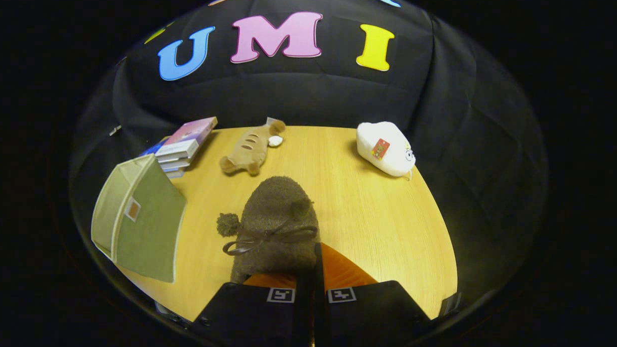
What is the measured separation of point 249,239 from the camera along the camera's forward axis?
0.12 metres

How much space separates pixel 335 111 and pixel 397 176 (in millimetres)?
459

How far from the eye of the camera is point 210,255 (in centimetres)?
24.9

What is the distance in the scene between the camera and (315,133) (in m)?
0.60

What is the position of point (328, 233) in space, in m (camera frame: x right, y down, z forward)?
(0.039, 0.135, 0.302)

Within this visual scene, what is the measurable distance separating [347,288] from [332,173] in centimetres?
38.4

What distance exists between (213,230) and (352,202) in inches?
12.68

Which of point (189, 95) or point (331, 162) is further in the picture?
point (189, 95)

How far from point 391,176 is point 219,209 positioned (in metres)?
0.46

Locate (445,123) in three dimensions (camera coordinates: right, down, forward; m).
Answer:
(0.647, -0.287, 0.547)

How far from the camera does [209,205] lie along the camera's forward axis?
1.136 feet

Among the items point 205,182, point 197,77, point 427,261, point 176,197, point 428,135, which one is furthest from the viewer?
point 428,135

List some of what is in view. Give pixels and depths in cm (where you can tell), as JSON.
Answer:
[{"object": "white plush toy", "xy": [386, 148], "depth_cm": 33.9}, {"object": "tan plush fish", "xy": [249, 148], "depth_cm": 42.1}, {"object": "green fabric storage box", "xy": [142, 224]}, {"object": "brown fuzzy shoe", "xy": [277, 224], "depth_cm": 13.4}, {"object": "wooden table", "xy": [367, 213], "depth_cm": 33.7}]

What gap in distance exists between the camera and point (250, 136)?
18.24 inches

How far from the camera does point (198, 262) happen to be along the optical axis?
23.0 centimetres

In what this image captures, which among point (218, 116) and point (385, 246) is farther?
point (218, 116)

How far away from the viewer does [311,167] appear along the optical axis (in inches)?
17.87

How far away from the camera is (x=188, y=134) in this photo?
444 mm
